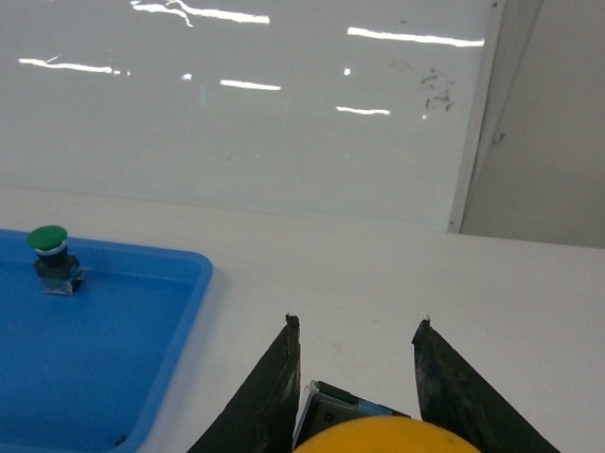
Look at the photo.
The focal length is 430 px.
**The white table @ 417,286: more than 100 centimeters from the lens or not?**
no

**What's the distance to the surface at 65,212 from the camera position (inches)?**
Depth: 24.9 inches.

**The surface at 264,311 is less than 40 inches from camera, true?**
yes

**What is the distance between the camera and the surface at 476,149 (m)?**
Looks like 0.643 meters.

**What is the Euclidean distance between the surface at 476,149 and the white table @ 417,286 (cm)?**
24.1 centimeters or so.

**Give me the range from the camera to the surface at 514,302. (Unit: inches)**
Approximately 21.4 inches.

